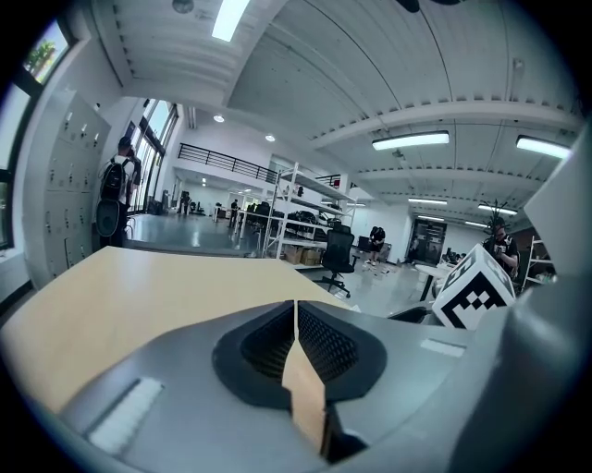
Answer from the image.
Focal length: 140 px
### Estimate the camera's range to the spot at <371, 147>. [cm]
I'd say 242.8 centimeters.

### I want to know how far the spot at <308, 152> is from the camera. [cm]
Looks like 304.5 centimeters.

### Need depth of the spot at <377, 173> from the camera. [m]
Somewhere near 3.378 meters.

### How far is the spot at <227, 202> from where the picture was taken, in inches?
Estimated at 193.8 inches.

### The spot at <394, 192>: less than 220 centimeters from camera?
no

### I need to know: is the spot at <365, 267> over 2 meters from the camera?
yes

